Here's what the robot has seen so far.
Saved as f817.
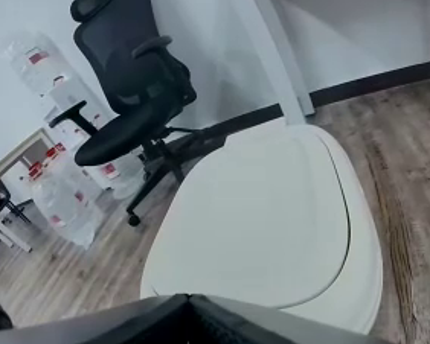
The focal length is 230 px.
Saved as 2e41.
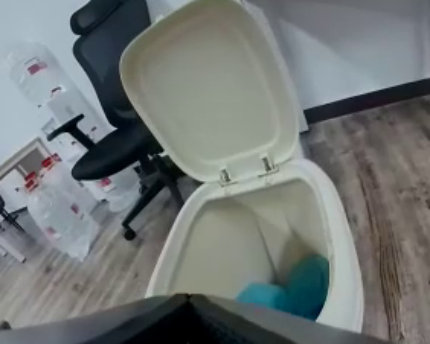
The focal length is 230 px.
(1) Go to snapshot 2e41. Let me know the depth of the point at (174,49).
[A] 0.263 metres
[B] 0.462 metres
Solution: [A]
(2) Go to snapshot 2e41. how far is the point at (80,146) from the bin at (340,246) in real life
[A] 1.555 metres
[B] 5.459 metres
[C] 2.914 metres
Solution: [A]
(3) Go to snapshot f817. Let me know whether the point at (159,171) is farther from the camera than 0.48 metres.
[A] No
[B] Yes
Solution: [B]
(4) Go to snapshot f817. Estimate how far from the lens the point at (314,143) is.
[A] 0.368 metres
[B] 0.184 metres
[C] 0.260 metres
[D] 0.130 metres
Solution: [C]
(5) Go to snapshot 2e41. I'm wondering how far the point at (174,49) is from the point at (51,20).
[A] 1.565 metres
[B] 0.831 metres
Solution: [A]
